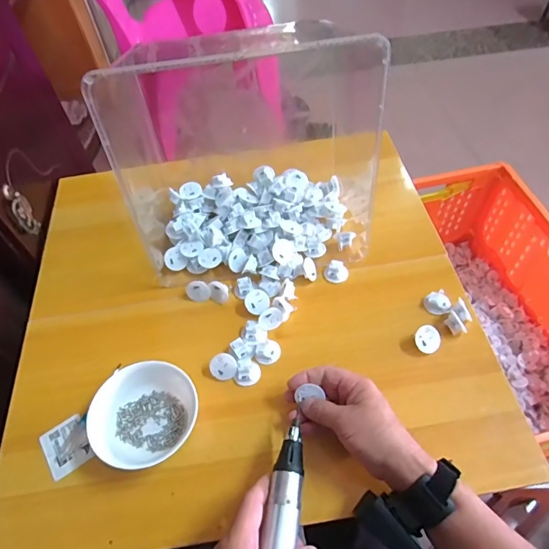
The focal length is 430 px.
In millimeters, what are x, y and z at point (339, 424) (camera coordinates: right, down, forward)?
(63, 145, 411)

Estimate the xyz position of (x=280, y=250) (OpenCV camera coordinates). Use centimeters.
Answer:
(0.8, -3.3, 58.0)

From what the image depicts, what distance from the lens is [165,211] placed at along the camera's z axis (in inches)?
24.59

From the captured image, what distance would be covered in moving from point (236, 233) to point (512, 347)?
690 millimetres

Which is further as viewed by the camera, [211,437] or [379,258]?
[379,258]

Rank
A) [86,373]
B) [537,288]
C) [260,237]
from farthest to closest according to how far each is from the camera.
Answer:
[537,288], [260,237], [86,373]

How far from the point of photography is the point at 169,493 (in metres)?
0.45

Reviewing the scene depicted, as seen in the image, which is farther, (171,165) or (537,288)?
(537,288)

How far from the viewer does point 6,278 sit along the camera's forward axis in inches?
24.20

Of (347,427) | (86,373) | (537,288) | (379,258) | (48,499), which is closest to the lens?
(347,427)

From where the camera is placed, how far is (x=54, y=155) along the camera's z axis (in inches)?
29.71

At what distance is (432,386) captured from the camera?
501 mm

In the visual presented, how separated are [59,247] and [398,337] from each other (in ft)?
1.70

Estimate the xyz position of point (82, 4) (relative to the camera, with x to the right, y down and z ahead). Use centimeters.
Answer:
(-66.5, -93.7, 147.6)

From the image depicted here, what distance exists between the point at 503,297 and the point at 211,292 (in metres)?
0.79

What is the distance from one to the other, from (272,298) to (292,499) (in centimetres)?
24.7

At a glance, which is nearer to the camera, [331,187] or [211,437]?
[211,437]

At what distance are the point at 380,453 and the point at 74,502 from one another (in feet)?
1.06

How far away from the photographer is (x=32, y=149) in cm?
68.5

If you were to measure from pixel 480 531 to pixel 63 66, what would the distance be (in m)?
1.66

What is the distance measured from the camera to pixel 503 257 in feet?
3.52

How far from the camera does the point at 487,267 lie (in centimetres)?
110.3

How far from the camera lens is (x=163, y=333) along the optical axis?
21.99 inches
